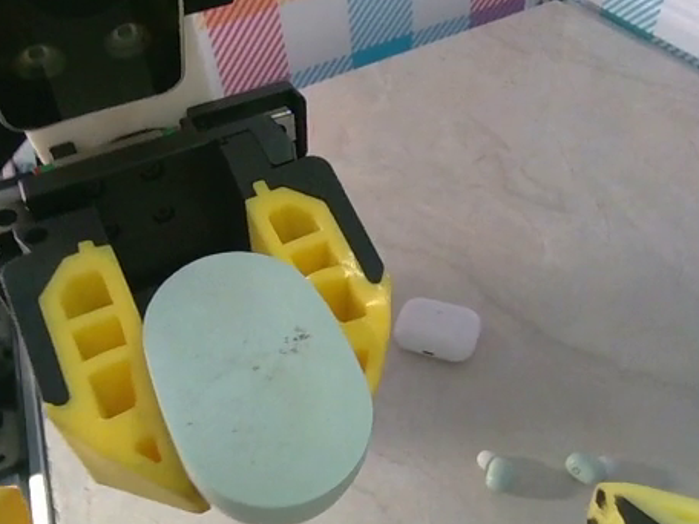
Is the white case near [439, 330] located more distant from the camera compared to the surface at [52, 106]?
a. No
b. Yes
b.
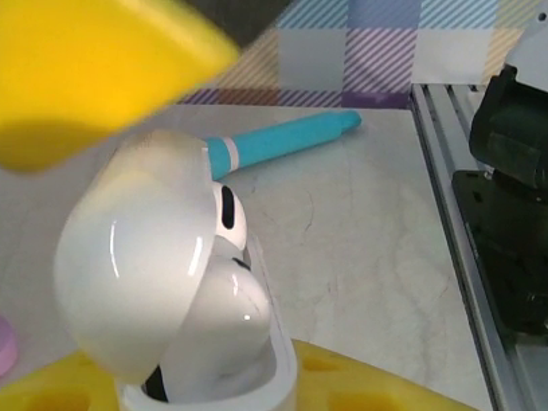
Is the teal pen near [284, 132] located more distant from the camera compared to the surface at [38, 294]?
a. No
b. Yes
b.
